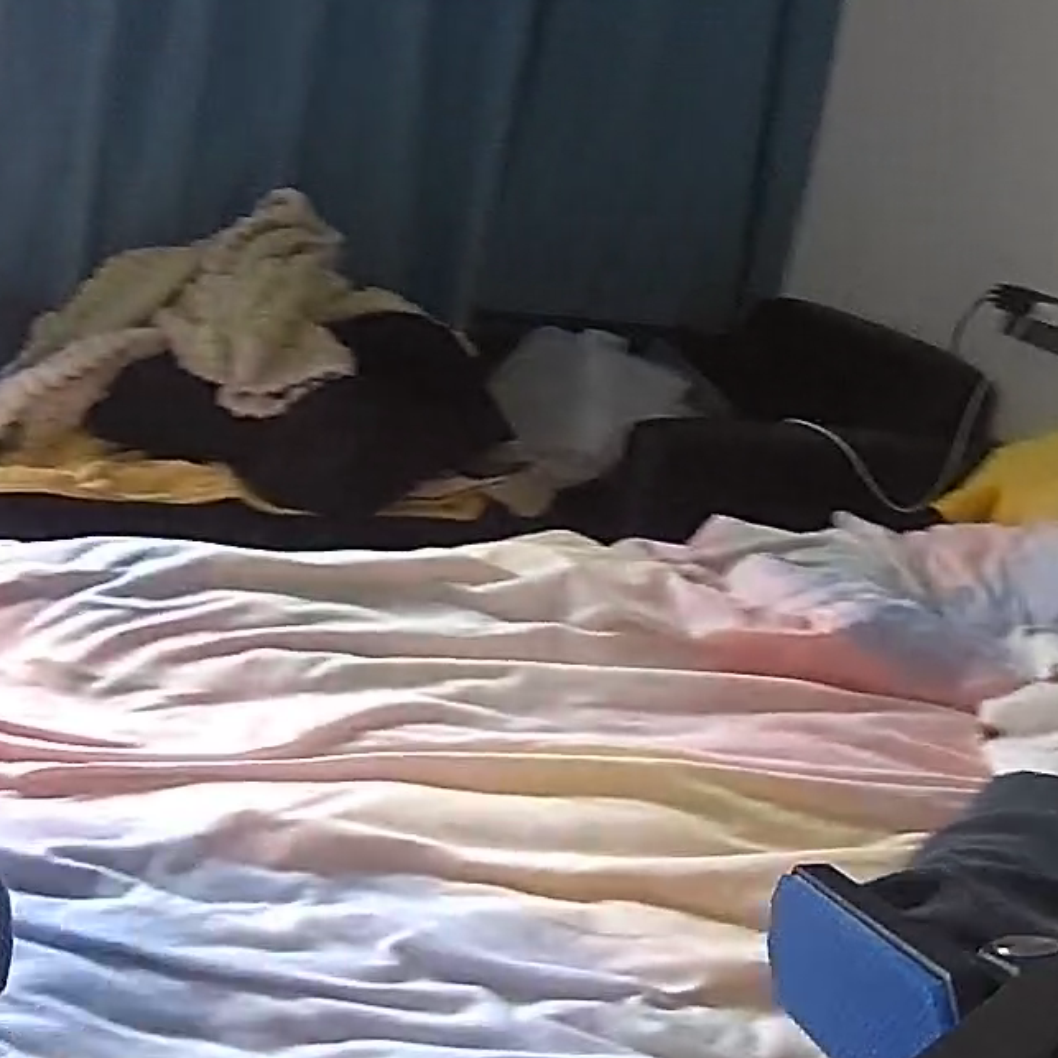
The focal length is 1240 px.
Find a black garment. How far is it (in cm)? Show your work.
Pixel: (362, 440)
Edge pixels: (161, 457), (489, 392)
Size in the image = √((489 − 161)² + (457 − 392)²) = 334 px
True size ≈ 45.4 cm
Distance = focal length × true size ÷ size in the image = 1240 × 45.4 ÷ 334 = 168.6 cm
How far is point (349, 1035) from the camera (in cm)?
49.5
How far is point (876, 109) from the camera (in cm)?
204.2
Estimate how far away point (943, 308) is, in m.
1.93
